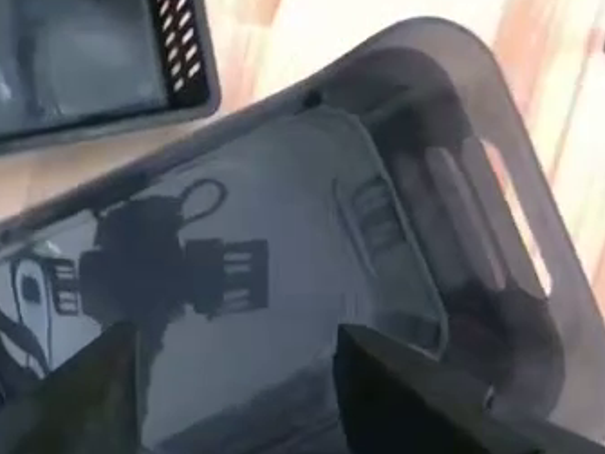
> Depth reading at the point at column 203, row 355?
282 mm
> please estimate depth for the point at column 383, row 422
88 mm
> The point at column 492, row 453 — depth?
65 mm
